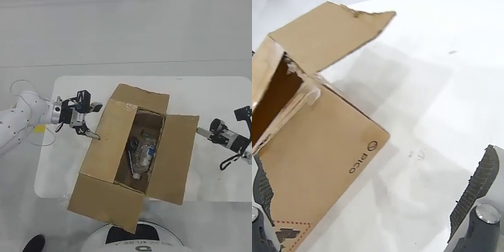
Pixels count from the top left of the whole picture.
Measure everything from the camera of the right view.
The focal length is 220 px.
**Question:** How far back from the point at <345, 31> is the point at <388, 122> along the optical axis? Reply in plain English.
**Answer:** Subtracting the depth of the point at <345, 31> from that of the point at <388, 122> gives 0.064m.

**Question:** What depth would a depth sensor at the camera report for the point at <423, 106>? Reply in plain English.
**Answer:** The picture puts the point at <423, 106> at a depth of 0.332m.

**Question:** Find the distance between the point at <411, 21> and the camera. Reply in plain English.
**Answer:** The distance from the camera to the point at <411, 21> is 0.430m.

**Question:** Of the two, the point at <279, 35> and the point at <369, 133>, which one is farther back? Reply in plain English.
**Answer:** Depth comparison of the point at <279, 35> and the point at <369, 133>: the farther is the point at <279, 35>.

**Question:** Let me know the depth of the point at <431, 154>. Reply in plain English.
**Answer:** The point at <431, 154> lies at roughly 0.290m from the camera.

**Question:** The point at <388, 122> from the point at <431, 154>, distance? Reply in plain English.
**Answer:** distance from the point at <388, 122> to the point at <431, 154> is roughly 0.099m

